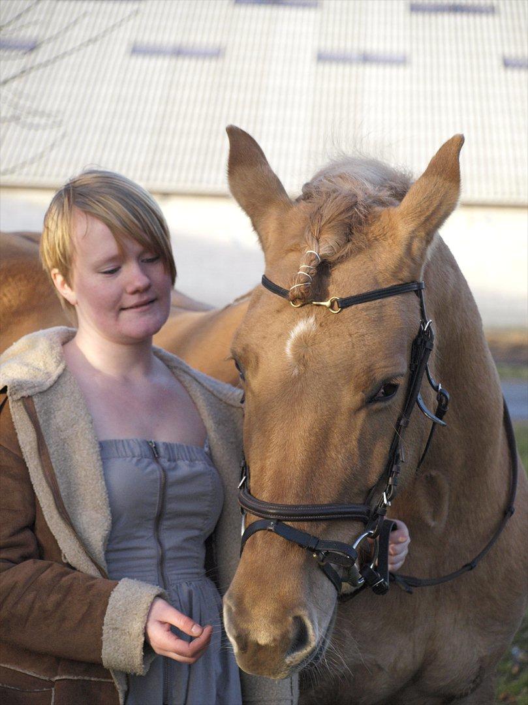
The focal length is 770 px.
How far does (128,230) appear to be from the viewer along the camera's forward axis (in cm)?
245

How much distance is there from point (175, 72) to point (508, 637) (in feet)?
58.9

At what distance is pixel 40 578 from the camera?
209 cm

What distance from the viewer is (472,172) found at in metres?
16.2

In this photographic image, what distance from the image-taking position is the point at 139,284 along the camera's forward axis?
2.47m

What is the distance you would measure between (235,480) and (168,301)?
0.66m

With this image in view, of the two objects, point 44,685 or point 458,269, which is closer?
point 44,685

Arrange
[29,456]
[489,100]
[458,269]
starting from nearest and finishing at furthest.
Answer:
[29,456] < [458,269] < [489,100]

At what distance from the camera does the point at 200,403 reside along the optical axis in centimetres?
270

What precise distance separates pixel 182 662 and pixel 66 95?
17.8m

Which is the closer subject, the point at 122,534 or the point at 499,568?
the point at 122,534

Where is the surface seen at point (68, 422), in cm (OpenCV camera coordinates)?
(-59, 21, 230)

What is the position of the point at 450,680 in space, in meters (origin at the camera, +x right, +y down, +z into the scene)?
(0.71, 1.24, 2.91)

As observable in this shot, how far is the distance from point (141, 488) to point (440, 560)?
3.94ft

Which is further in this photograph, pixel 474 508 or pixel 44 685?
pixel 474 508

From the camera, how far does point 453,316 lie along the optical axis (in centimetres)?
252

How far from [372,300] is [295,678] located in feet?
4.30

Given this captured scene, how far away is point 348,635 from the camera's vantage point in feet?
8.95

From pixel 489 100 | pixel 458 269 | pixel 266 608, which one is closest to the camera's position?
pixel 266 608

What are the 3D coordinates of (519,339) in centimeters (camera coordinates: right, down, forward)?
(483, -25, 1445)

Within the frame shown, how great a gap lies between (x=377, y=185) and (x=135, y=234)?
789mm

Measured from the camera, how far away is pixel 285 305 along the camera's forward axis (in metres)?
2.11

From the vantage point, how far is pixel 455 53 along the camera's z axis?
18.5m
